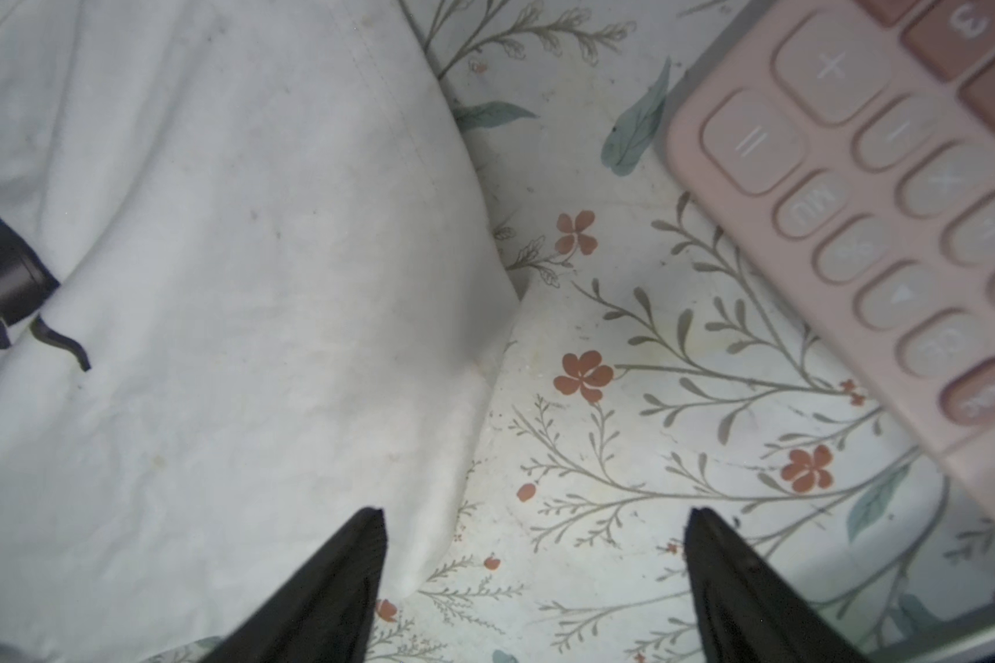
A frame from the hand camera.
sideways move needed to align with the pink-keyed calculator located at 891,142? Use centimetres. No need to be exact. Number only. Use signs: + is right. +8
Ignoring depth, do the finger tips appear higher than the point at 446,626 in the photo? yes
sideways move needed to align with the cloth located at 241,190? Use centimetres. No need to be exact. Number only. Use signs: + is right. -11
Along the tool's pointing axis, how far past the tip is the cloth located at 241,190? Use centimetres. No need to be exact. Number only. 9
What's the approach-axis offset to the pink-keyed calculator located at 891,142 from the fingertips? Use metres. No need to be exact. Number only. 0.03
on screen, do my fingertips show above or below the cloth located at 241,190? below
